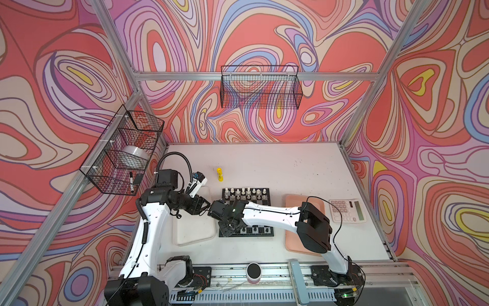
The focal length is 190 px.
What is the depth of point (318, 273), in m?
0.754
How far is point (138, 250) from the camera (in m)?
0.420
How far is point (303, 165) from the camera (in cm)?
113.4
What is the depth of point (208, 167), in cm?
110.9
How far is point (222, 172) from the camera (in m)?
1.107
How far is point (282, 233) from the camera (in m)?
0.863
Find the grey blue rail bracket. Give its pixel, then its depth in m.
(297, 282), 0.690 m
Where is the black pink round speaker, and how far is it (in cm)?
(253, 270), 71.8 cm
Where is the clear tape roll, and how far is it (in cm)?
(140, 152), 74.6 cm
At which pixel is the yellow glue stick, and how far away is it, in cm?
(219, 170), 98.5 cm
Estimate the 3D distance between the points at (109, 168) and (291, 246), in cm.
82.0
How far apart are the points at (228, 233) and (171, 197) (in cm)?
30.9
